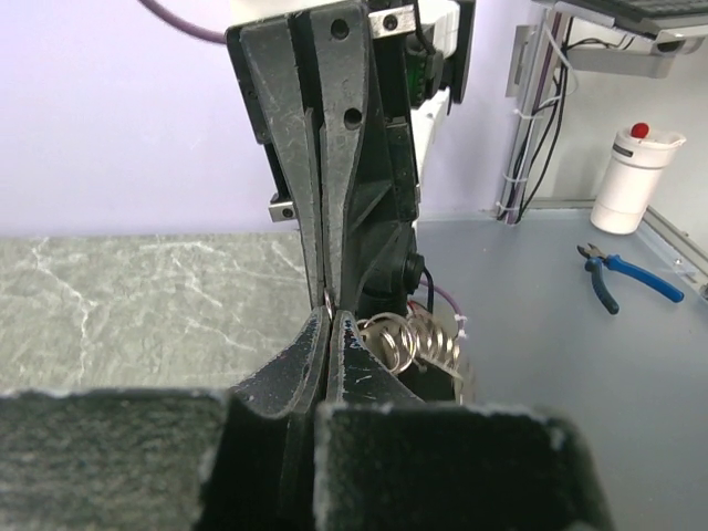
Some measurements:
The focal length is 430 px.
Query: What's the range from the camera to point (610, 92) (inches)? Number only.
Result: 29.1
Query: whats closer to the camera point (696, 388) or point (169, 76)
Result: point (696, 388)
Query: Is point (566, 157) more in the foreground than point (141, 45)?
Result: Nope.
